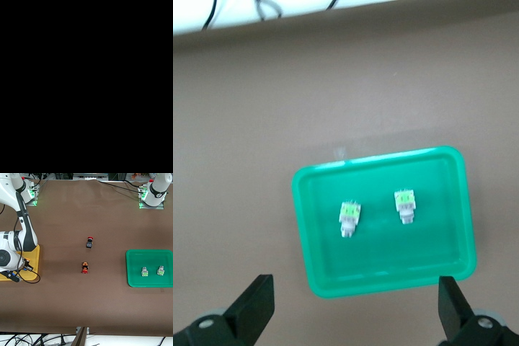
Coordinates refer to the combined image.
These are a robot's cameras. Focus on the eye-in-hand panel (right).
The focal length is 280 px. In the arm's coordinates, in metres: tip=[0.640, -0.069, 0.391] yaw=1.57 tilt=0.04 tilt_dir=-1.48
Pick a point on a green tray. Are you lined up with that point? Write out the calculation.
Green tray: pixel (380, 287)
Going straight down, the gripper lands at: (377, 189)
Error right in the image: about 0.002 m
Error up in the image: about -0.189 m
Image right, in the arm's axes = (cos(yaw), sin(yaw)) = (cos(1.57), sin(1.57)) = (0.001, 1.000)
Image up, in the arm's axes = (-sin(yaw), cos(yaw)) = (-1.000, 0.001)
Move = error right * image right + error up * image up = 0.002 * (0.001, 1.000) + (-0.189) * (-1.000, 0.001) = (0.189, 0.002) m
Goal = tip + move = (0.640, -0.069) + (0.189, 0.002) = (0.829, -0.067) m
Length of the move = sqrt(0.189^2 + 0.002^2) = 0.189 m
Lined up (within 0.02 m)? 0.189 >= 0.02, so no
